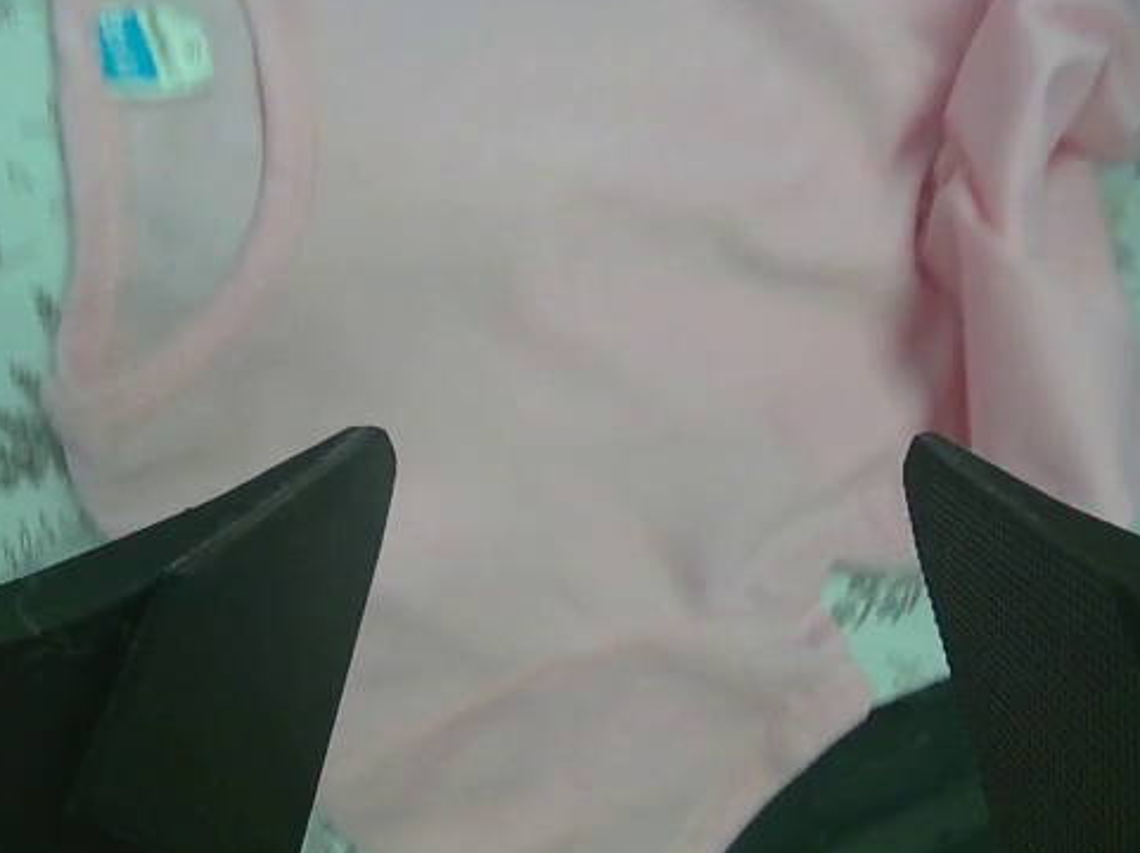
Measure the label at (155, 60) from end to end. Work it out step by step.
True size ≈ 2.7 cm
Edge pixels: (155, 5), (155, 98)
Size in the image = 98 - 5 = 93 px
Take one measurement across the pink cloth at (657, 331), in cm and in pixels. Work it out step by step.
True size ≈ 36.2 cm
Edge pixels: (62, 331), (1134, 331)
Size in the image = 1134 - 62 = 1072 px
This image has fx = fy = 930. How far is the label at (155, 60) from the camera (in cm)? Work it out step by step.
Distance from the camera = focal length · true size / size in the image = 930 · 2.7 / 93 = 27.0 cm
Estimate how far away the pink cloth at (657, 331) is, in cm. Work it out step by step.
Distance from the camera = focal length · true size / size in the image = 930 · 36.2 / 1072 = 31.4 cm
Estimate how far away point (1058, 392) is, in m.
0.324
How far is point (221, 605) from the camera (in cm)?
9.4
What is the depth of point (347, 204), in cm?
28.5
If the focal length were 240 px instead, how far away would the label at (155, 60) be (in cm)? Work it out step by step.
Distance from the camera = focal length · true size / size in the image = 240 · 2.7 / 93 = 7.0 cm
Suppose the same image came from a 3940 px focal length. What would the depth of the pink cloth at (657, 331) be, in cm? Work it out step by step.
Distance from the camera = focal length · true size / size in the image = 3940 · 36.2 / 1072 = 133.0 cm
